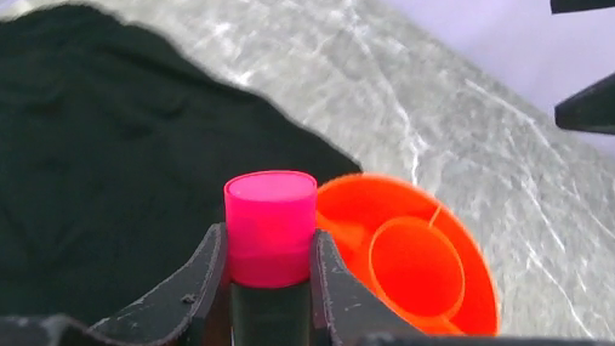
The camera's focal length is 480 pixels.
**How wide is the pink cap from the gripper's point of view? Measure in mm.**
To fit around the pink cap, the fingers should spread 25 millimeters.

**Which is closer to the camera if you compare the round orange tub and the pink cap?**
The round orange tub and the pink cap differ in depth, and the closer of them is the pink cap.

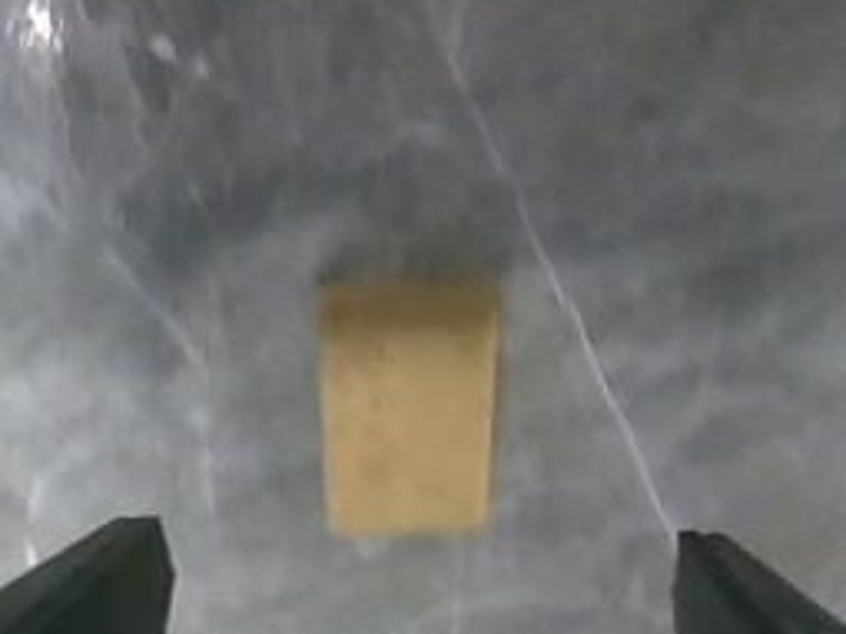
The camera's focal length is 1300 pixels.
**How wide is the tan eraser from the gripper's point of view? Measure in mm.**
To fit around the tan eraser, the fingers should spread 22 millimeters.

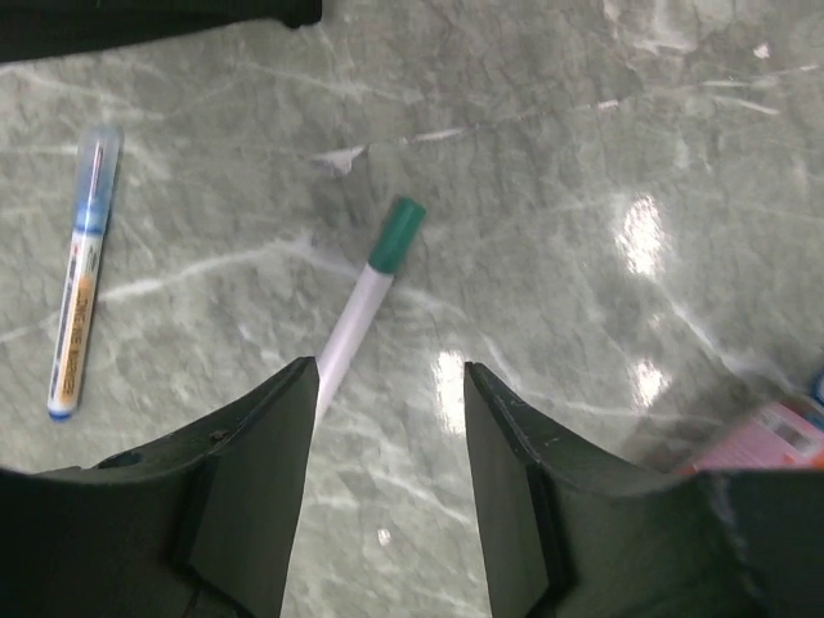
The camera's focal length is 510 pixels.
**How wide is the blue cap at pixel 95,180 from the gripper's point of view? Measure in mm.**
To fit around the blue cap at pixel 95,180, the fingers should spread 16 millimeters.

